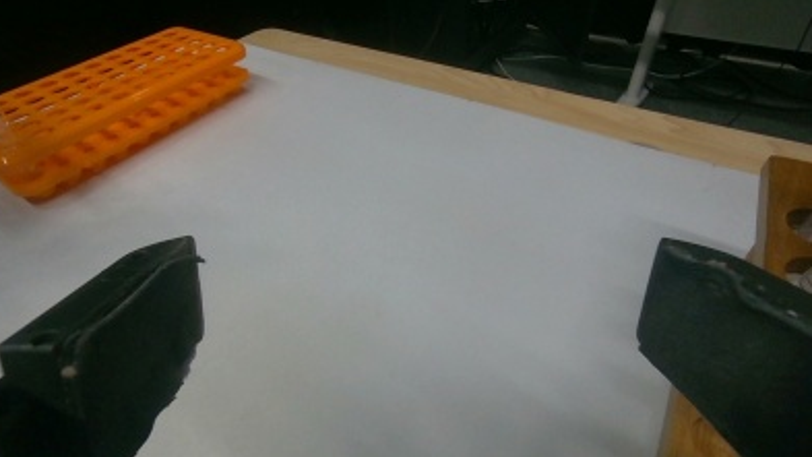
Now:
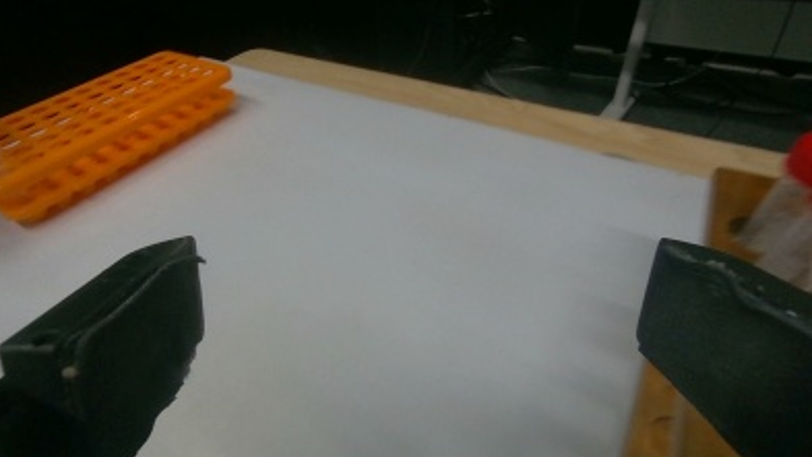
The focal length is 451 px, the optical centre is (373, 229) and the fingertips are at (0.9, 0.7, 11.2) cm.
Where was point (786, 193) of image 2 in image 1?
out of view
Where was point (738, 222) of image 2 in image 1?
[801, 213]
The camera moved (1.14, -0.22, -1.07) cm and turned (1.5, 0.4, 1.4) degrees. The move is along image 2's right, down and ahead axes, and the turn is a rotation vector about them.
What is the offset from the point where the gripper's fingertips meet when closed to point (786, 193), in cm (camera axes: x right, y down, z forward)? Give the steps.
Match in image 1: out of view, so can't triangulate
Depth: about 14.9 cm
Right of the camera: about 13.8 cm
Down from the camera: about -1.2 cm
From the fingertips = (right, down, depth) - fingertips = (13.8, -1.2, 14.9) - (0.9, 0.7, 11.2) = (12.9, -1.9, 3.7) cm
Between the fingers? no
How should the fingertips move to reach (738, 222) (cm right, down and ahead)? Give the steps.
Match in image 1: (801, 213)
Lens distortion: small
Corrected for the turn = (801, 213) rotated by (-1.5, -0.4, -1.4) degrees = (794, 215)
Disparity in x = 794 - 738 = 56 px
Pixels from centre = 794 - 373 = 421 px
Depth = (focal length * move right - pixels from centre * move ahead) / disparity = (451 * 1.14 - 421 * (-1.07)) / 56 = (514.14 - (-450.47)) / 56 = 964.61 / 56 = 17.2 cm
Right of the camera: about 14.1 cm
Down from the camera: about -0.3 cm
From the fingertips = (right, down, depth) - fingertips = (14.1, -0.3, 17.2) - (0.9, 0.7, 11.2) = (13.2, -1.0, 6.0) cm
Between the fingers? no
